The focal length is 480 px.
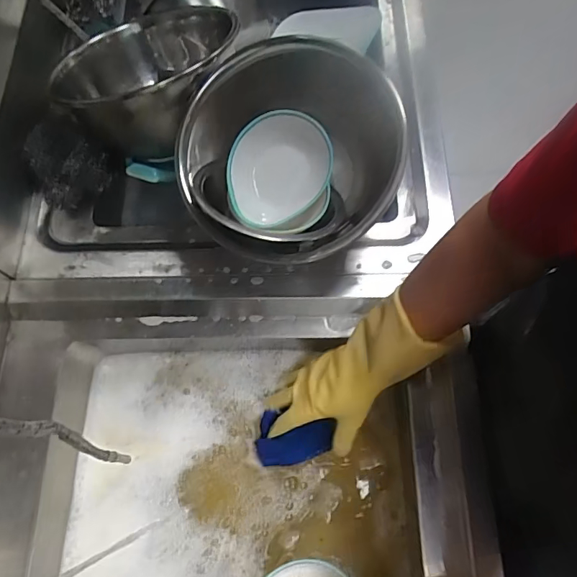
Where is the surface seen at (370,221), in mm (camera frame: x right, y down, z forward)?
(88, -72, 513)

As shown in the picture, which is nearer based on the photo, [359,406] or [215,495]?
[359,406]

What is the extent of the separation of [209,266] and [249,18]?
1.804ft

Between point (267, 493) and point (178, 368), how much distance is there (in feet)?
0.67

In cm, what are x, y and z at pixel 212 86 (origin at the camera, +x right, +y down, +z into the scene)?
(-9.1, -24.1, 57.3)

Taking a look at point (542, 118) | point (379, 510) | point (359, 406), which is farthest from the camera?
point (542, 118)

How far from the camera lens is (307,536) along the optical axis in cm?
60.5

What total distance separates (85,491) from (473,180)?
3.173ft

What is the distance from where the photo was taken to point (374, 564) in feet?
1.94

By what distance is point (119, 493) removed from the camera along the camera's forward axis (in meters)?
0.61

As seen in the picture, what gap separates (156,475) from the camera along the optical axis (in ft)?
2.01

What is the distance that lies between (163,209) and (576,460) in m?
0.69

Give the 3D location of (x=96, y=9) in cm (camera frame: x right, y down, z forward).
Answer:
(-30.9, -45.0, 77.5)

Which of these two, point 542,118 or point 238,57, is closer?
point 238,57

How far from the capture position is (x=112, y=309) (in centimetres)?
59.1

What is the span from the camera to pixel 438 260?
45.3 centimetres

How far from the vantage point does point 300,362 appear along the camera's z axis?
654 mm

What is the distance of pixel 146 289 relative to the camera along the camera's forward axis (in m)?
0.59

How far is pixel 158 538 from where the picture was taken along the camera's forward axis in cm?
59.3

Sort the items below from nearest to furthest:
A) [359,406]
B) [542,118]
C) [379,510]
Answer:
1. [359,406]
2. [379,510]
3. [542,118]

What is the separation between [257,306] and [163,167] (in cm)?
22.8

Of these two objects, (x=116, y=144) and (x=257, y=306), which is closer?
(x=257, y=306)

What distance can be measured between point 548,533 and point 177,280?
0.55 meters
